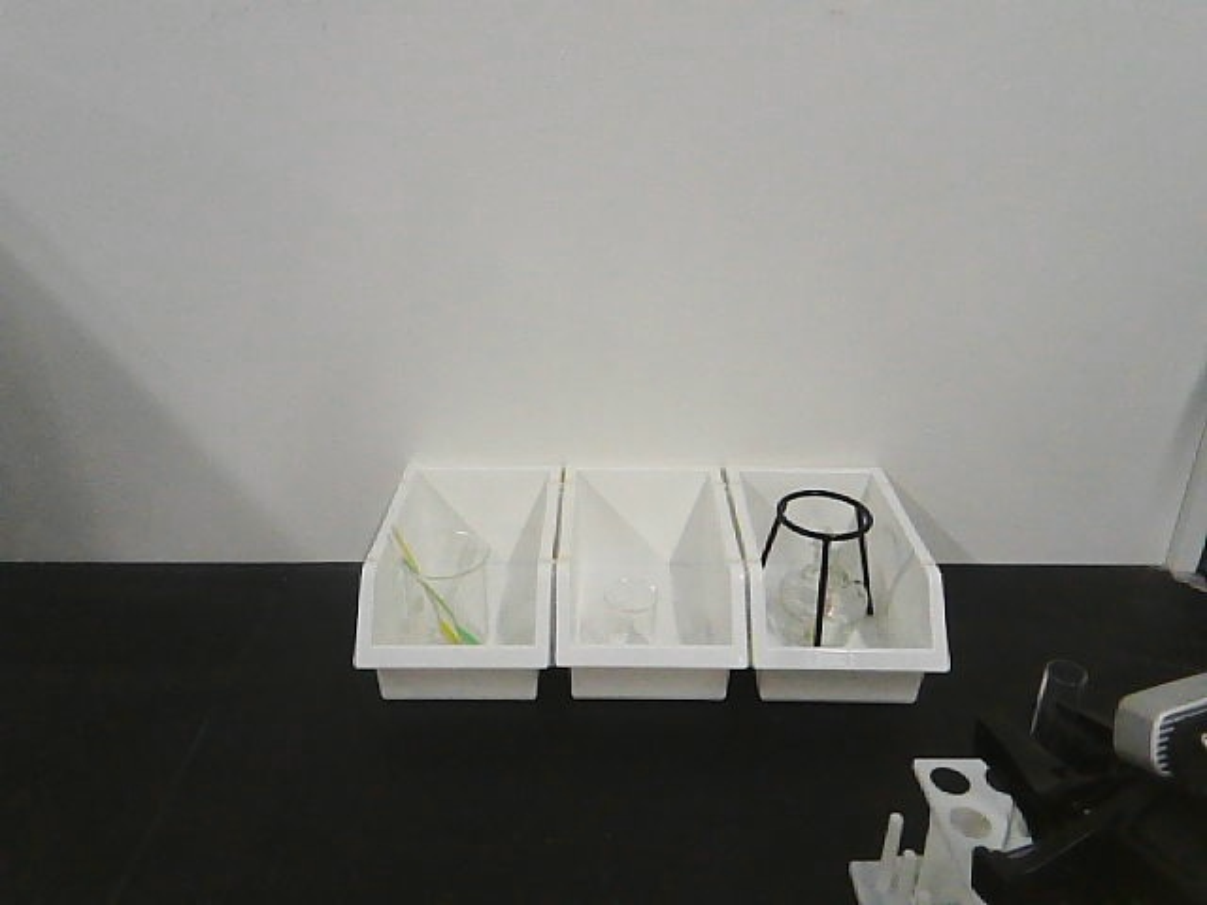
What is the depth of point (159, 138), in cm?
79.7
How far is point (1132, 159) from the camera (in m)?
0.80
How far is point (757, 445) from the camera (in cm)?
90.9
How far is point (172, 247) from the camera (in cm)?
84.1
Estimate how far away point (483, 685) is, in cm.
76.7
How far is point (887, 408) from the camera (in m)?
0.90
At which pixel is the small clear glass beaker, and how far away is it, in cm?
(628, 602), 88.4 cm
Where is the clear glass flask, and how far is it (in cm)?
(796, 570), 94.7 cm
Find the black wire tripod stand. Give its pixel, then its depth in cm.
(823, 515), 92.0 cm
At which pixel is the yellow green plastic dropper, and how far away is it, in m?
(451, 625), 0.846 m
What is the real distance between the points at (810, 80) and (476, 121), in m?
0.28
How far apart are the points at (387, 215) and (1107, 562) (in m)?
0.80
